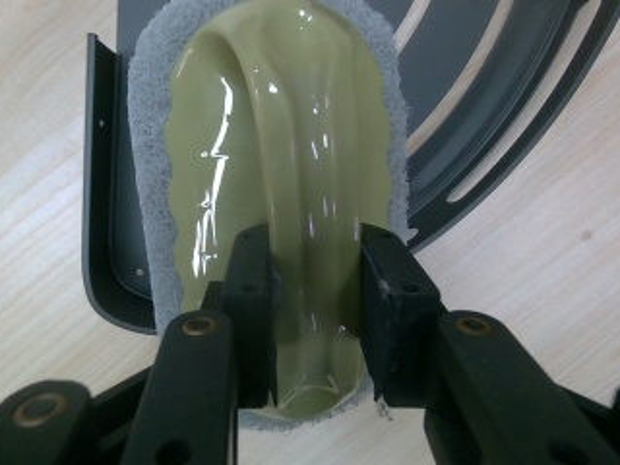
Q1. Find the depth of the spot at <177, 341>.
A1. 2.6 inches

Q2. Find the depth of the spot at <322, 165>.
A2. 3.6 inches

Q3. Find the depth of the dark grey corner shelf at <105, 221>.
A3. 7.6 inches

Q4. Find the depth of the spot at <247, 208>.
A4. 4.3 inches

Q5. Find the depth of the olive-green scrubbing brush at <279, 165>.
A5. 3.5 inches

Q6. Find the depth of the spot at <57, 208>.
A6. 7.9 inches

